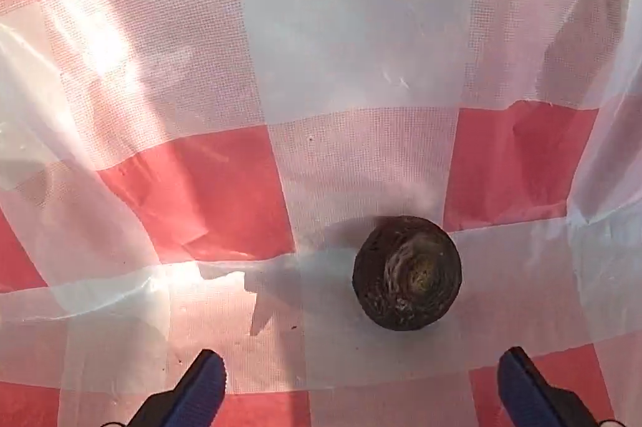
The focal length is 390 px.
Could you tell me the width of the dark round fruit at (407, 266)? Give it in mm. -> The dark round fruit at (407, 266): about 34 millimetres.
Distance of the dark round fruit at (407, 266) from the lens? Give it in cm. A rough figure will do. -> Estimated at 12 centimetres.
